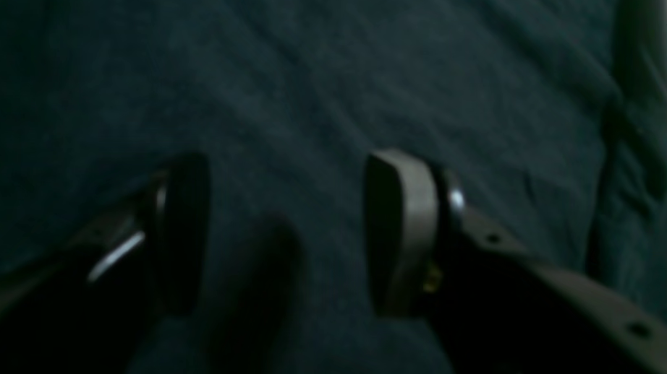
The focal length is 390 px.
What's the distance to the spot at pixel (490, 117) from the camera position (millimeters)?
I'd estimate 208 millimeters.

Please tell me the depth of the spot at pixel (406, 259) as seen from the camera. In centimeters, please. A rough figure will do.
It's about 9 centimeters away.

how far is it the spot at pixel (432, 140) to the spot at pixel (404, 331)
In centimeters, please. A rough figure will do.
9 centimeters

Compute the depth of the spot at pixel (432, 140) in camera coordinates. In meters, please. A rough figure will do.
Close to 0.19 meters.

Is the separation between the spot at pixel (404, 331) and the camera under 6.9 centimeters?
No.

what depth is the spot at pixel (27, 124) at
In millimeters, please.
Somewhere near 105 millimeters.

